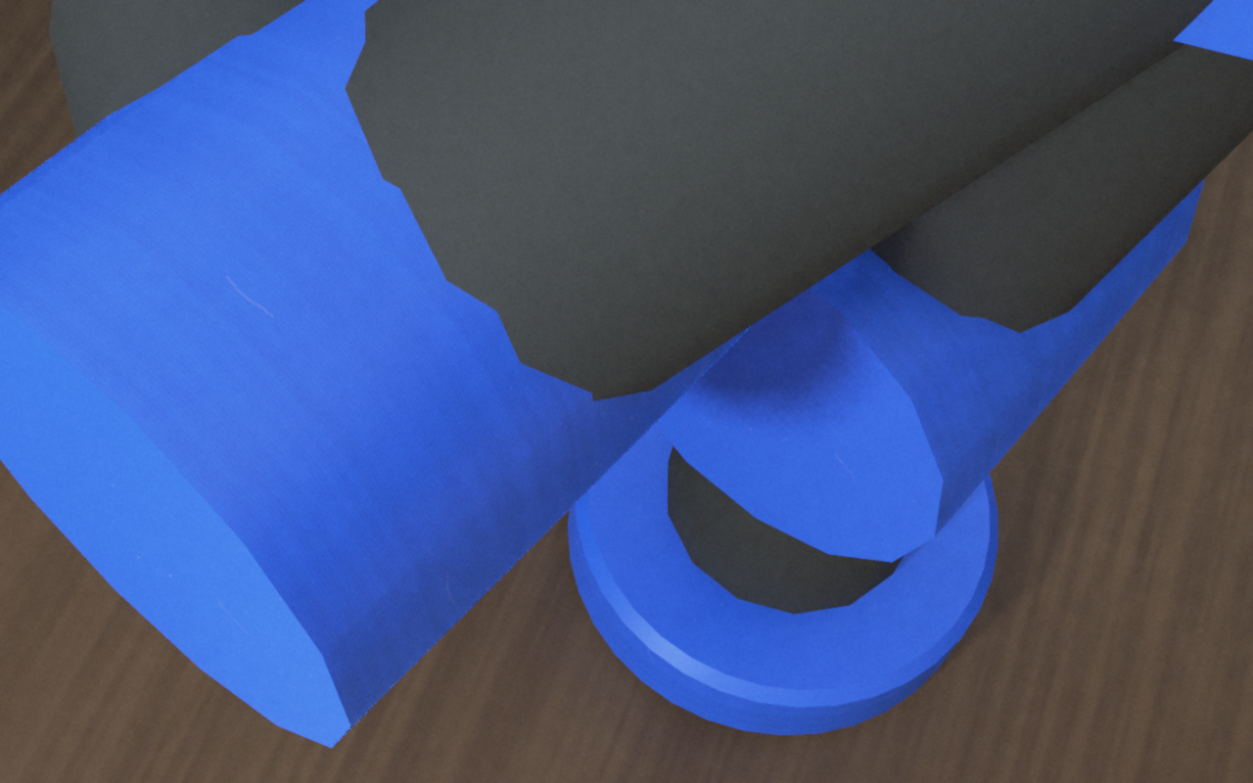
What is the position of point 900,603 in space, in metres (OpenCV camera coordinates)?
(0.085, 0.066, 0.549)

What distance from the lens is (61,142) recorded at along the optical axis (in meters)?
0.641

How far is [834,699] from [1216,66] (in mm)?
282

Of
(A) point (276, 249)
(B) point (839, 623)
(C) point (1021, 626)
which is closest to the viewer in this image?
(A) point (276, 249)

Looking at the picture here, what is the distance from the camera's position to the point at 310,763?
540mm

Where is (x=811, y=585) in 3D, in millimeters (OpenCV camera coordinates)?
(55, 58, 524)

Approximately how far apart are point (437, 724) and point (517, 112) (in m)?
0.328

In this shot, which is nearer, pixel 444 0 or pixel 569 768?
pixel 444 0

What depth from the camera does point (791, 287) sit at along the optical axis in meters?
0.285

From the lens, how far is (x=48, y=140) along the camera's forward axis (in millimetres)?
640

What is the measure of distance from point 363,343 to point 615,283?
1.53 inches

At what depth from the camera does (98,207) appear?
26.3 cm

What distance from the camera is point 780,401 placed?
1.347ft

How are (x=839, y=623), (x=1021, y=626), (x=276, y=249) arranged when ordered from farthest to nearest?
(x=1021, y=626) > (x=839, y=623) > (x=276, y=249)

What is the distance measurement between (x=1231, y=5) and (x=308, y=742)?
38.2 centimetres

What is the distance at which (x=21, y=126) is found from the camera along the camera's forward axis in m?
0.642

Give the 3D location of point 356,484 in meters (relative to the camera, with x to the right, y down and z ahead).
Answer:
(-0.039, 0.014, 0.258)

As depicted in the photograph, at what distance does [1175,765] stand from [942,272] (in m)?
0.270

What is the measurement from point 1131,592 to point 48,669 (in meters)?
0.354

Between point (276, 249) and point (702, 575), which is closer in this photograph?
point (276, 249)

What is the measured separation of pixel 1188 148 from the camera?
0.322 m

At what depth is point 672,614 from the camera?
539 mm

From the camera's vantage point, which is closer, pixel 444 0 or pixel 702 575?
pixel 444 0
